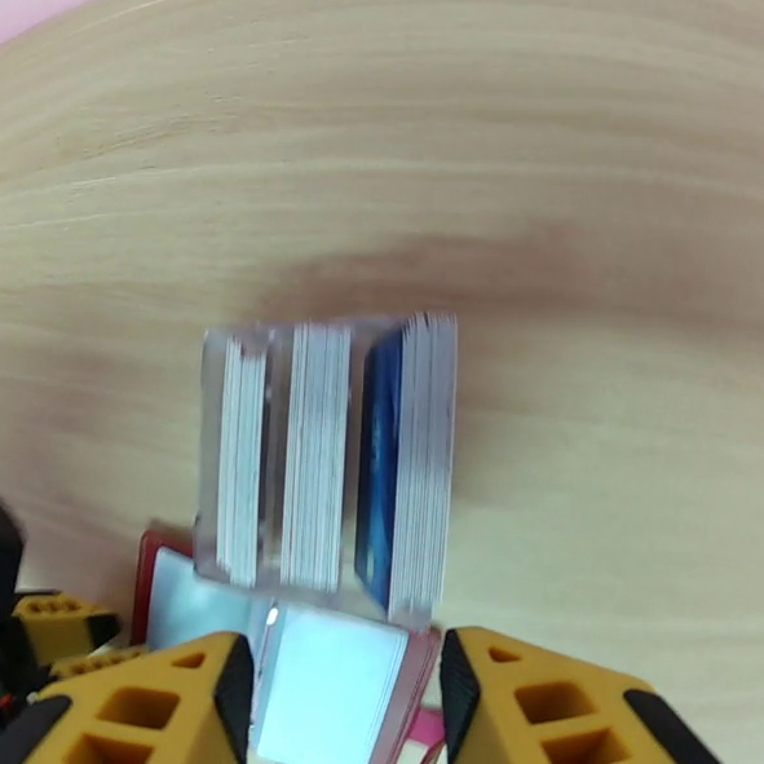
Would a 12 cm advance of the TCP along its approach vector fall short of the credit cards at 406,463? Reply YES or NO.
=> NO
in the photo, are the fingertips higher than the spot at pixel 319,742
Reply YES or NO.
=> YES
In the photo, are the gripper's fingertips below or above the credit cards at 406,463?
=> below
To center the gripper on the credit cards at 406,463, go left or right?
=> right
